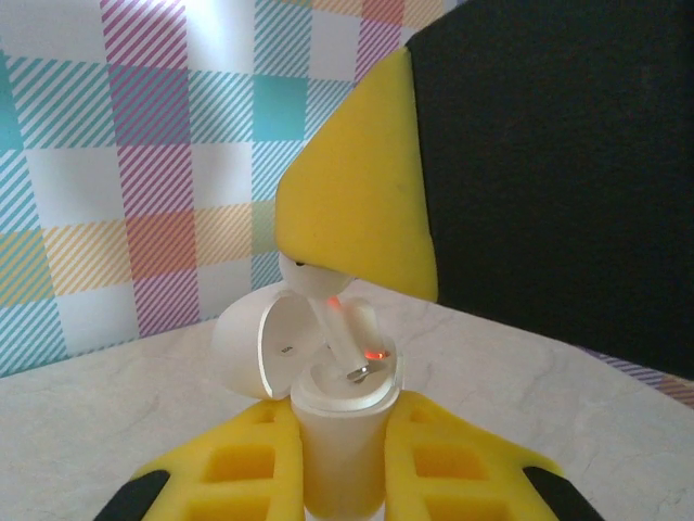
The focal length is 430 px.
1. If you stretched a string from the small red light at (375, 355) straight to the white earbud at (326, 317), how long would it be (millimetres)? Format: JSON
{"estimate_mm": 16}
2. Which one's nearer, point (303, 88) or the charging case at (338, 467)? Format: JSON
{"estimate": "charging case at (338, 467)"}
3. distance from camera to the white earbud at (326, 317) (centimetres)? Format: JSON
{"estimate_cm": 8.4}
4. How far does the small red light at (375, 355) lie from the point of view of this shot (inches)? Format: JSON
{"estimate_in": 3.6}
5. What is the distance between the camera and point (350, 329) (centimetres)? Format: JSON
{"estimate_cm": 9.3}
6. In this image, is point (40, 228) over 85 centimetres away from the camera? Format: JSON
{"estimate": false}
